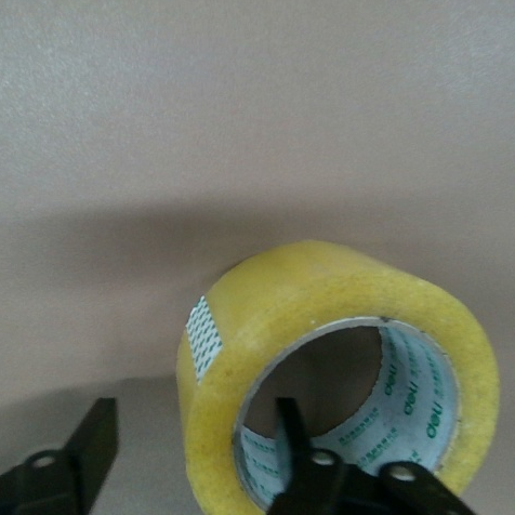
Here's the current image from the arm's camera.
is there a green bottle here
no
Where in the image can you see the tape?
(327, 319)
